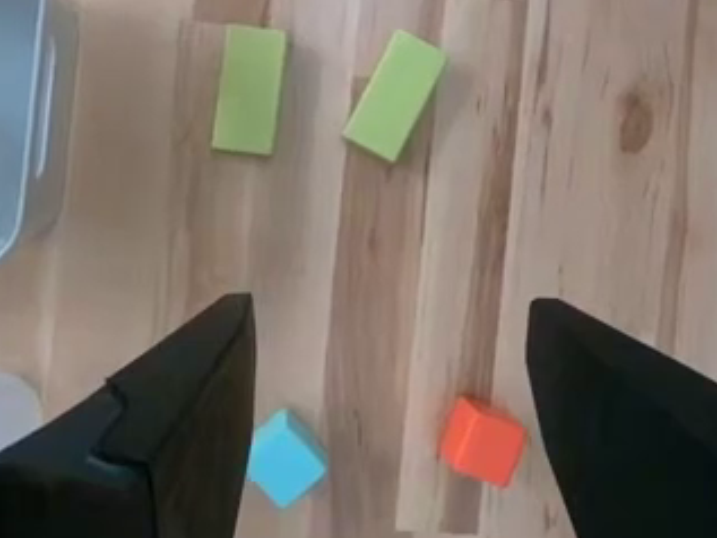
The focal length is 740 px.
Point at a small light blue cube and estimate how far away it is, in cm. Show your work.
Pixel: (288, 460)
Endpoints: (258, 485), (309, 434)
Size in the image = sqrt((309 - 258)**2 + (485 - 434)**2) = 72 px
Actual size ~ 3.3 cm
Distance = focal length * actual size / size in the image = 740 * 3.3 / 72 = 33.9 cm
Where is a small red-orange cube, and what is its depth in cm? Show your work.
Pixel: (485, 439)
Endpoints: (446, 428), (519, 459)
Size in the image = sqrt((519 - 446)**2 + (459 - 428)**2) = 79 px
Actual size ~ 3.7 cm
Distance = focal length * actual size / size in the image = 740 * 3.7 / 79 = 34.7 cm
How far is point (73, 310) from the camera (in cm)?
35.3
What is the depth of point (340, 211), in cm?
36.6
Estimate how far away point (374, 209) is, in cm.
36.8
